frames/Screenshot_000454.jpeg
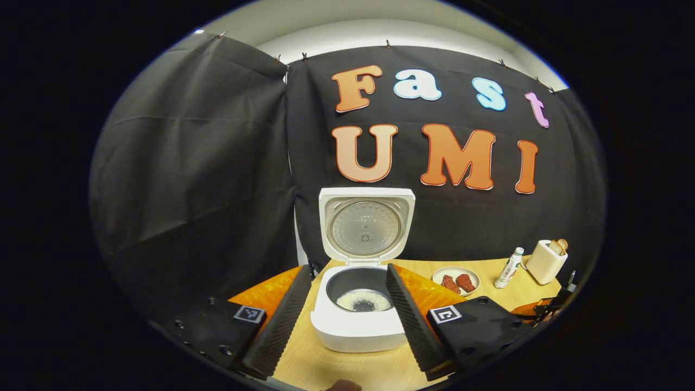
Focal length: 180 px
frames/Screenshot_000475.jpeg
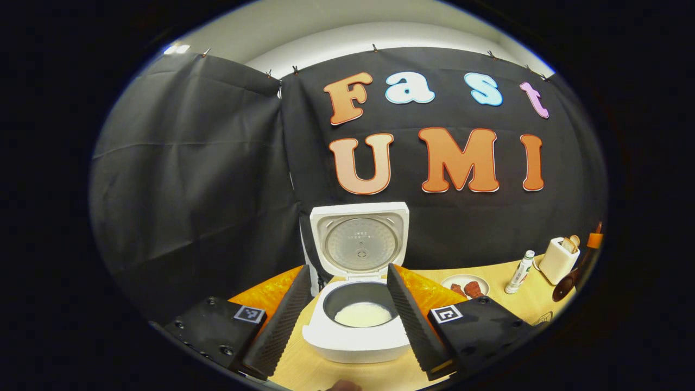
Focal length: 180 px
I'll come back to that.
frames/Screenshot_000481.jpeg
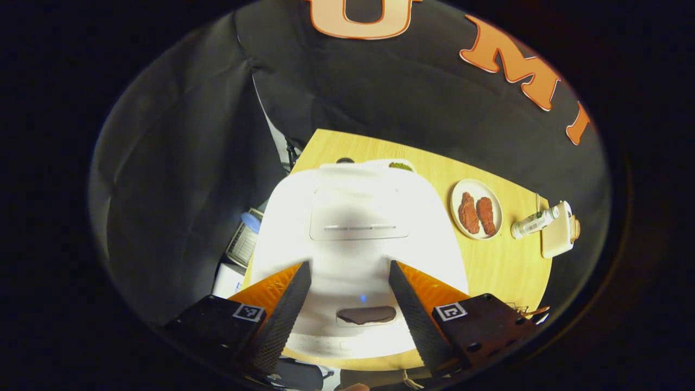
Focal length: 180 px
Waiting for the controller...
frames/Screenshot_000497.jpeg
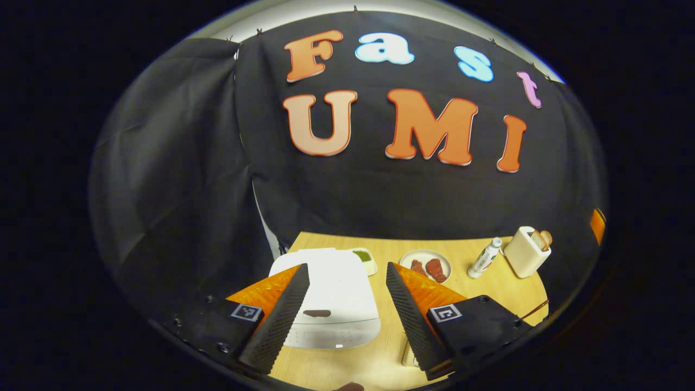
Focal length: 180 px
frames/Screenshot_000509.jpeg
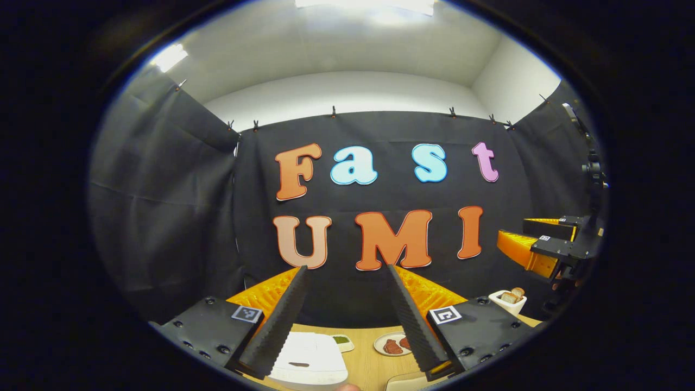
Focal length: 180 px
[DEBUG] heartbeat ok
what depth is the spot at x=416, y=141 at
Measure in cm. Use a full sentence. The range from the camera to the spot at x=416, y=141 is 80.6 centimeters.
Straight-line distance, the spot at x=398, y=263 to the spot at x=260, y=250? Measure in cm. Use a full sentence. The Euclidean distance from the spot at x=398, y=263 to the spot at x=260, y=250 measures 76.1 centimeters.
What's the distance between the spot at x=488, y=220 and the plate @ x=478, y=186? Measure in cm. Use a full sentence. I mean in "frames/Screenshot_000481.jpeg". The 3D distance between the spot at x=488, y=220 and the plate @ x=478, y=186 comes to 12.8 centimeters.
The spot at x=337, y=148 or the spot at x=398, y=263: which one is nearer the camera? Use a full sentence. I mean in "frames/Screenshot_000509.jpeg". From the camera's viewpoint, the closer of the spot at x=337, y=148 and the spot at x=398, y=263 is the spot at x=398, y=263.
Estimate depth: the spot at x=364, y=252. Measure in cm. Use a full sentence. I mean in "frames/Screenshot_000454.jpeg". The spot at x=364, y=252 has a depth from the camera of 49.9 centimeters.
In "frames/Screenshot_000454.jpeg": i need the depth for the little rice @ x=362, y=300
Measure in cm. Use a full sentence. From the lens, the little rice @ x=362, y=300 is about 44.1 centimeters away.
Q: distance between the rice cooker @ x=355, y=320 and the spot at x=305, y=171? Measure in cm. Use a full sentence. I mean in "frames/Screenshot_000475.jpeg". Measured in 3D, the distance from the rice cooker @ x=355, y=320 to the spot at x=305, y=171 is 86.9 centimeters.
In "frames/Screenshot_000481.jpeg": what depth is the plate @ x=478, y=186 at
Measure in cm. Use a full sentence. The plate @ x=478, y=186 lies at roughly 42.7 centimeters from the camera.
